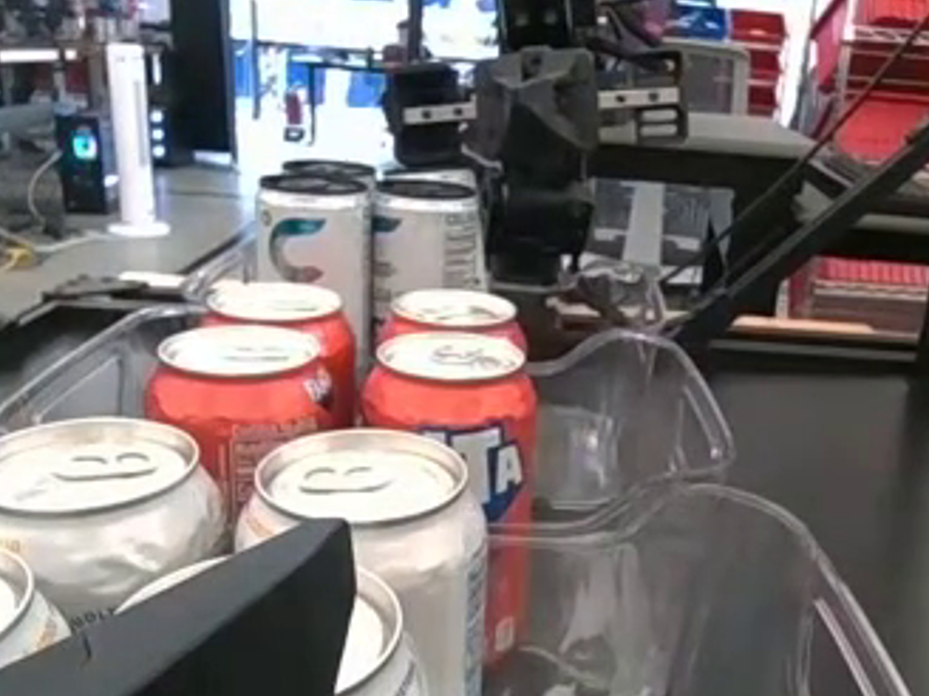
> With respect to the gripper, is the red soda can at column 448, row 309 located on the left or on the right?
The side of the gripper that the red soda can at column 448, row 309 is on is the left.
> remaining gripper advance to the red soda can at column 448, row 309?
Projected onto the approach axis, the distance from the fingertips to the red soda can at column 448, row 309 comes to 0.265 meters.
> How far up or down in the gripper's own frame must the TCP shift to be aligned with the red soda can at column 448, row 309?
The TCP, moving up or down in gripper coordinates to center on the red soda can at column 448, row 309, needs to go 0.037 meters down.
